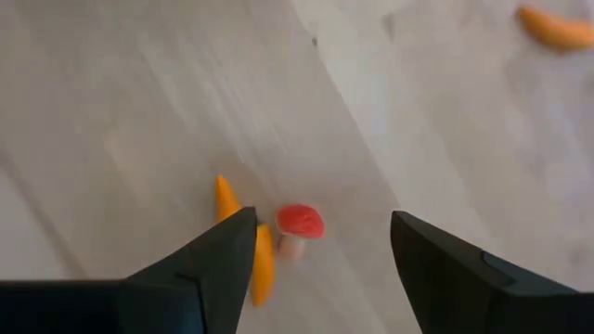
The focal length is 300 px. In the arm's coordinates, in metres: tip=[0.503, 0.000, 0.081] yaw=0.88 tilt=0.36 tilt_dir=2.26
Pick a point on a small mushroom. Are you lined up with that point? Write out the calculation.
Small mushroom: at (300, 223)
Where the gripper would land: (306, 197)
Gap right in the picture ≈ -0.006 m
Gap up in the picture ≈ -0.011 m
Picture right, in the arm's axes = (cos(yaw), sin(yaw)) = (cos(0.88), sin(0.88)) = (0.637, 0.771)
Picture up, in the arm's axes = (-sin(yaw), cos(yaw)) = (-0.771, 0.637)
Move = gap right × picture right + gap up × picture up = -0.006 × (0.637, 0.771) + (-0.011) × (-0.771, 0.637) = (0.005, -0.012) m
Goal = tip + move = (0.503, 0.000) + (0.005, -0.012) = (0.508, -0.012) m
Distance to move = √(0.005² + (-0.012)²) = 0.013 m
Lined up (within 0.02 m)? 0.013 < 0.02, so yes
